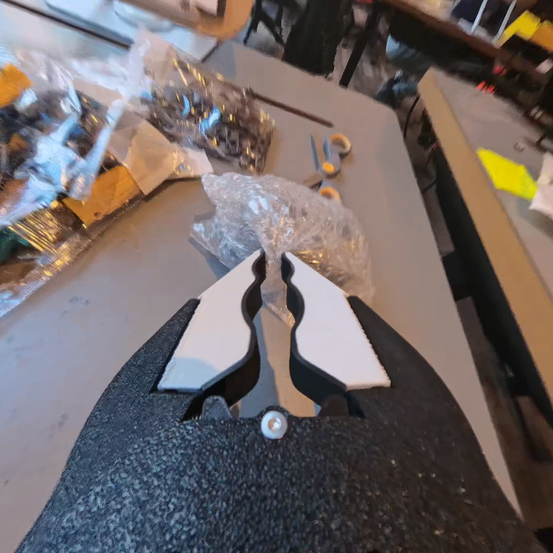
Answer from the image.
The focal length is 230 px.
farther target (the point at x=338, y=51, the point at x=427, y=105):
point at x=338, y=51
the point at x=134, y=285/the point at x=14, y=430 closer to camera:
point at x=14, y=430
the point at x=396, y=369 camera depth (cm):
6.8
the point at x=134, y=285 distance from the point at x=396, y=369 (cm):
19.3
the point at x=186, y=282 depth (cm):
20.1
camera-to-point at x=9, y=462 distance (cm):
12.6
